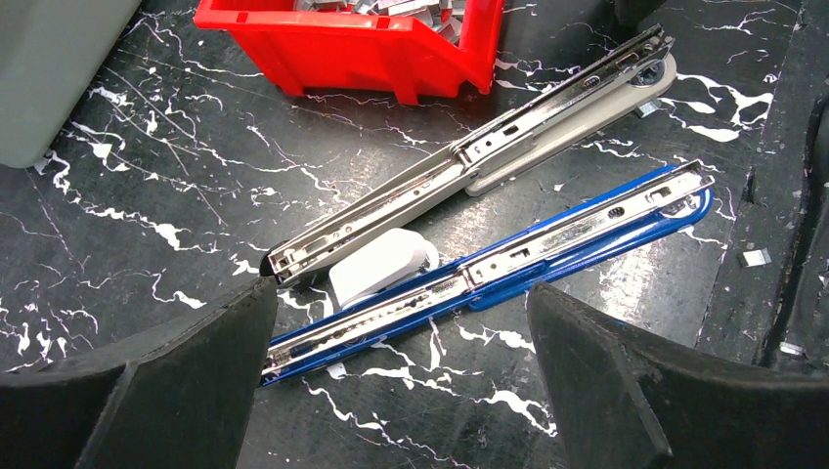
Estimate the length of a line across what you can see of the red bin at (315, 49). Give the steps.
Physical span ≈ 16.3 cm
Edge pixels: (245, 52), (495, 52)
Apparent span = 495 - 245 = 250 px
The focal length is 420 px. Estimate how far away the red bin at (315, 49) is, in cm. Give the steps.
Depth = focal length · physical span / apparent span = 420 · 16.3 / 250 = 27.4 cm
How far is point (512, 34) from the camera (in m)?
0.30
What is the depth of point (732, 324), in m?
0.23
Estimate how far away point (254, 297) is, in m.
0.13
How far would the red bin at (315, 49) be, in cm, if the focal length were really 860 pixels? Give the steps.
Depth = focal length · physical span / apparent span = 860 · 16.3 / 250 = 56.1 cm
